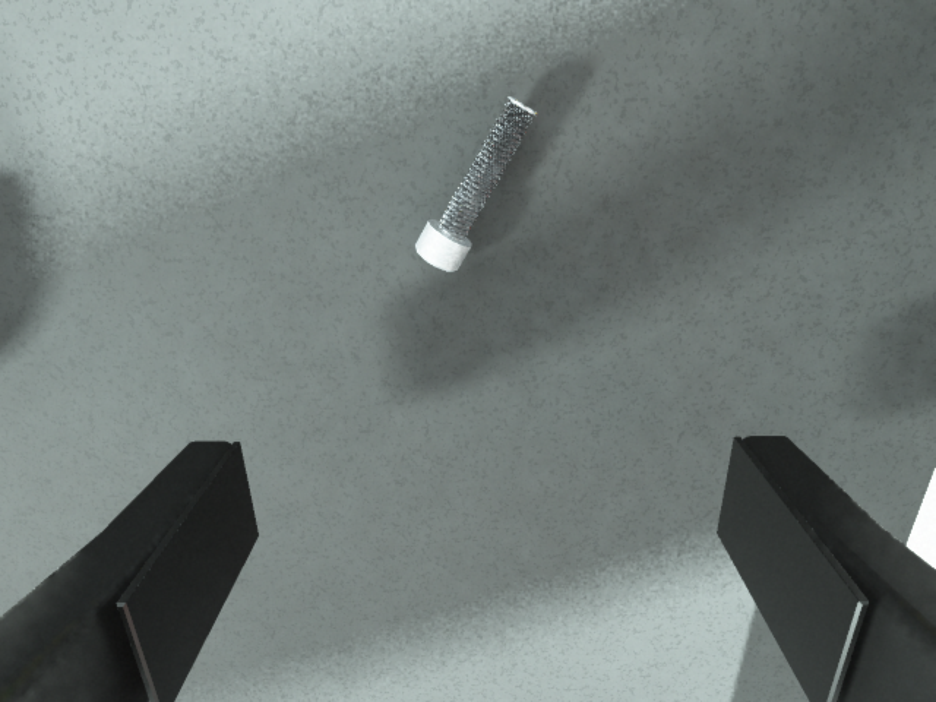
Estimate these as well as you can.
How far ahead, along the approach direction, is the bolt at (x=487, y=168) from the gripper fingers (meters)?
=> 0.012 meters
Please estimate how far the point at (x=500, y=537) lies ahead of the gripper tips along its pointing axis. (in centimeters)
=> 2.2 centimeters
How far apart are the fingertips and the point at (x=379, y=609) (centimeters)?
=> 6.8 centimeters
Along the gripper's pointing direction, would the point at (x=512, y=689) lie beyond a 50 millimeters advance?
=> nope
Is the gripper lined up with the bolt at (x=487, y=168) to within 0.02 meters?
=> nope
